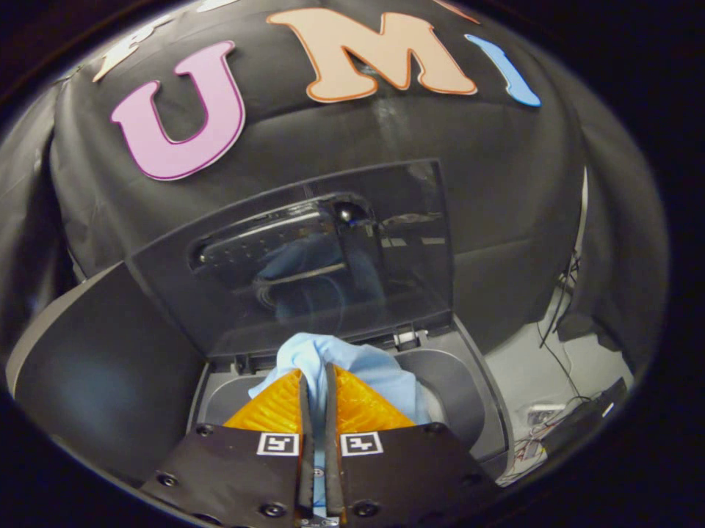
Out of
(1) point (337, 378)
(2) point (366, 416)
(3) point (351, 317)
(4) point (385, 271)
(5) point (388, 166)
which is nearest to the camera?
(2) point (366, 416)

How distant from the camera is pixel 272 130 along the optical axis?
315mm

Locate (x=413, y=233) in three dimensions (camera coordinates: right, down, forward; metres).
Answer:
(0.061, -0.035, 0.232)

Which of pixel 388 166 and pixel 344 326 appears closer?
pixel 388 166

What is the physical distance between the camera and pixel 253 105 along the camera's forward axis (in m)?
0.281

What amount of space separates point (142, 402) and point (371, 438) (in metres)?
0.295

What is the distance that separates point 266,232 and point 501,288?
2.006 feet

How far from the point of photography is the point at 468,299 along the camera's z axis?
569 mm

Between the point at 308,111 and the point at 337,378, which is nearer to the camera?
the point at 337,378

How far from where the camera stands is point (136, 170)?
29.9cm

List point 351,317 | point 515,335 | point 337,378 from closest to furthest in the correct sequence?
1. point 337,378
2. point 351,317
3. point 515,335

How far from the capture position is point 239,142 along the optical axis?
12.52 inches

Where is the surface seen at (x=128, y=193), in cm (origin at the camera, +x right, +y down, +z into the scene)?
(-46.7, -18.4, 32.0)

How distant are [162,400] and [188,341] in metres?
0.117

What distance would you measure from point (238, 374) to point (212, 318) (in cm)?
10.1

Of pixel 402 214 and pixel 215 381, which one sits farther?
pixel 215 381

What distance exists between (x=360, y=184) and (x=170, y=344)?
0.343 m

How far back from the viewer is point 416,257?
0.810 feet

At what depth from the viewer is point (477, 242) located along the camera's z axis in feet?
1.564

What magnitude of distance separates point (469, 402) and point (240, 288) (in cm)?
29.2

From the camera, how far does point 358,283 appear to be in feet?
0.835

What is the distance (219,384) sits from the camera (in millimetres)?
262

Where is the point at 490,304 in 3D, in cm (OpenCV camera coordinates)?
(39.6, 12.5, 59.3)
